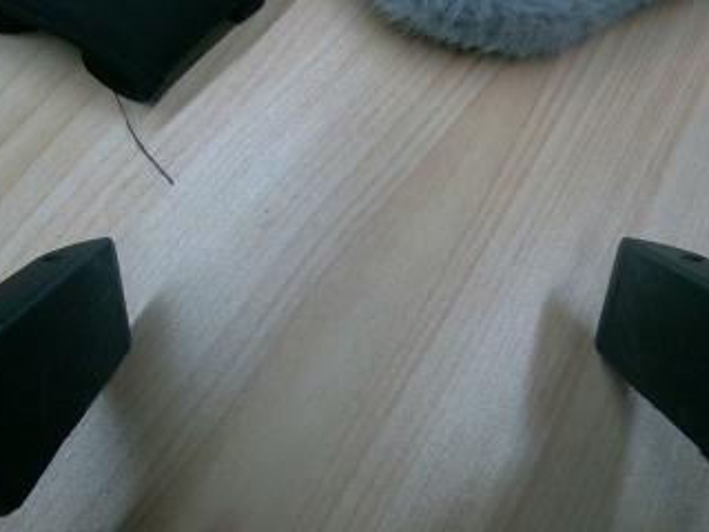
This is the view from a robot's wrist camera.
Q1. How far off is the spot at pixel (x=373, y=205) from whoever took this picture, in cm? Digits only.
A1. 10.8

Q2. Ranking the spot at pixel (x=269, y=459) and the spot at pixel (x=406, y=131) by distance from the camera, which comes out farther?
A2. spot at pixel (x=406, y=131)

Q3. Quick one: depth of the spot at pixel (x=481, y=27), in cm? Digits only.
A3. 11.8

